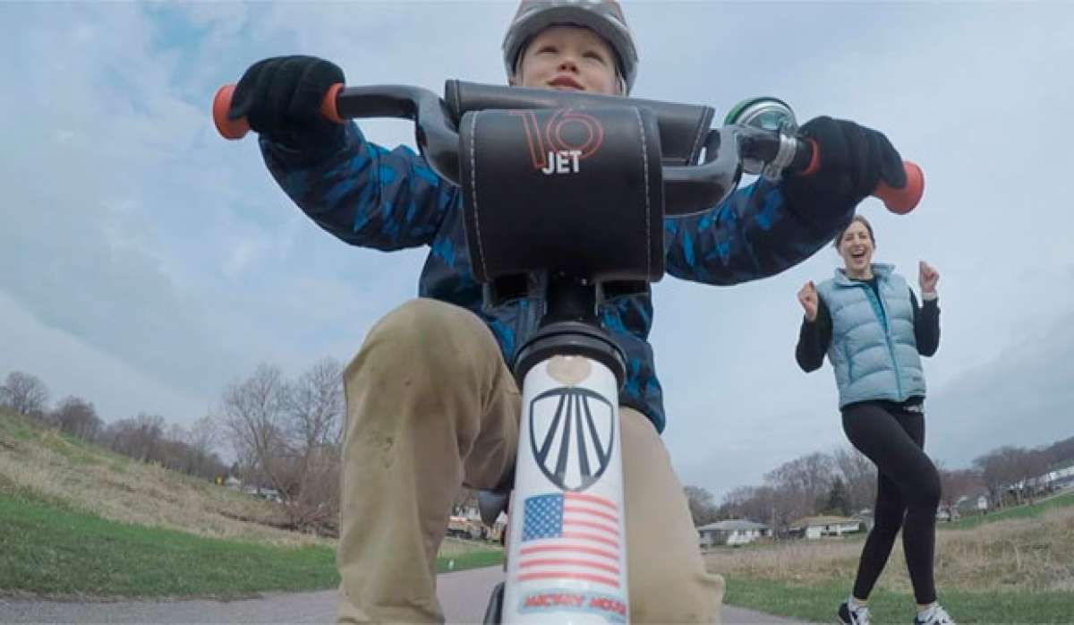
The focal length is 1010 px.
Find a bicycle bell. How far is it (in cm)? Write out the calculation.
Location: (762, 120)
Edge pixels: (742, 170), (774, 98)
Size in pixels = sqrt((774 - 742)^2 + (170 - 98)^2) = 79 px
Actual size: about 5.3 cm
Distance = focal length * actual size / size in pixels = 1010 * 5.3 / 79 = 67.8 cm
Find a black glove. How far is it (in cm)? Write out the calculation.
Location: (845, 165)
Edge pixels: (786, 179), (897, 151)
Size in pixels = sqrt((897 - 786)^2 + (179 - 151)^2) = 114 px
Actual size: about 7.7 cm
Distance = focal length * actual size / size in pixels = 1010 * 7.7 / 114 = 68.2 cm
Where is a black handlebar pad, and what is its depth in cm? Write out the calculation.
Location: (667, 115)
Edge pixels: (444, 87), (708, 130)
Size in pixels = sqrt((708 - 444)^2 + (130 - 87)^2) = 267 px
Actual size: about 16.1 cm
Distance = focal length * actual size / size in pixels = 1010 * 16.1 / 267 = 60.9 cm
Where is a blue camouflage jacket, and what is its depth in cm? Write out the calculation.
Location: (437, 221)
Edge pixels: (269, 170), (820, 247)
Size in pixels = sqrt((820 - 269)^2 + (247 - 170)^2) = 556 px
Actual size: about 46.8 cm
Distance = focal length * actual size / size in pixels = 1010 * 46.8 / 556 = 85.0 cm
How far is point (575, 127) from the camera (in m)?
0.527
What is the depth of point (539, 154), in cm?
52.3
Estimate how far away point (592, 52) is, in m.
0.901
